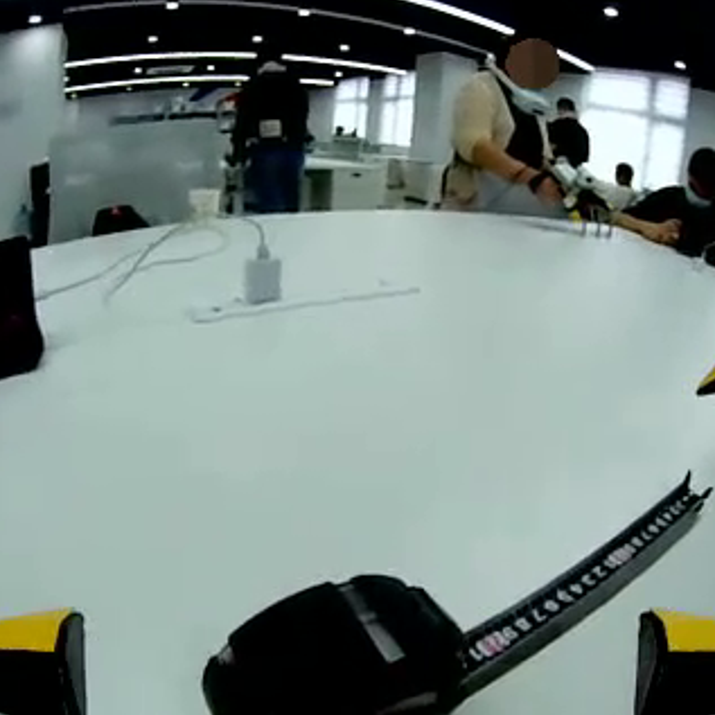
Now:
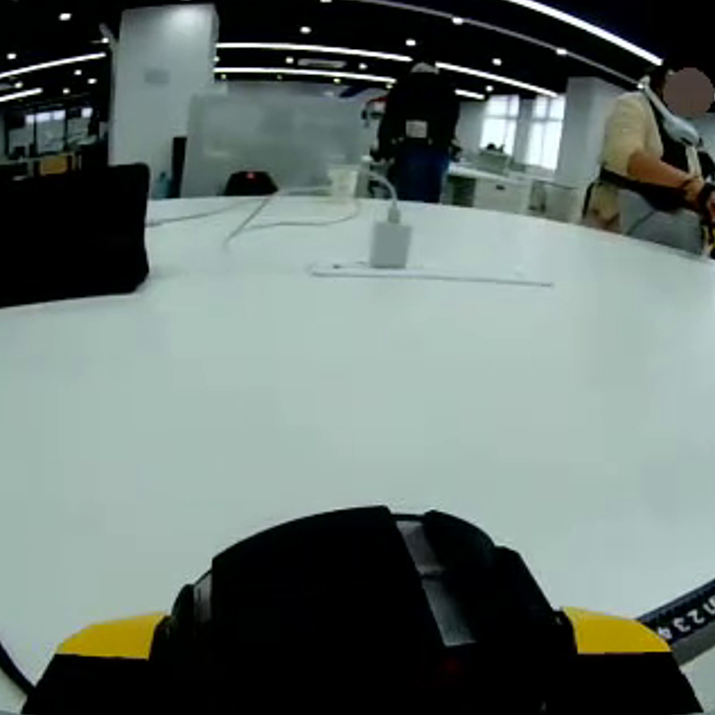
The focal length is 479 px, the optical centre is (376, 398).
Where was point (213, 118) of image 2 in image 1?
[71, 154]
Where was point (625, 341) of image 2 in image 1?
[493, 337]
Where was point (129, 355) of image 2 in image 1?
[53, 440]
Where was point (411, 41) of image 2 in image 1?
[258, 37]
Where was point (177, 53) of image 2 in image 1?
[27, 79]
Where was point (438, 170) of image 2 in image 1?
[295, 167]
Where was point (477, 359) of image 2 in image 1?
[360, 386]
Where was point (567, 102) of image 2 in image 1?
[417, 79]
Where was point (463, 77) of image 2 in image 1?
[311, 66]
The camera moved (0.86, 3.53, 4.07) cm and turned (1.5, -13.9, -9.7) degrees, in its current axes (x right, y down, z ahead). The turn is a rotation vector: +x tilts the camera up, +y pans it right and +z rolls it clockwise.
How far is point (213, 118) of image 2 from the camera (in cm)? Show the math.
In image 1: (71, 154)
Lens distortion: too large to triangulate
Depth ≈ 99.0 cm
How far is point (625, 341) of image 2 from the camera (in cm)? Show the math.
In image 1: (493, 337)
Lens distortion: too large to triangulate
Depth ≈ 42.9 cm
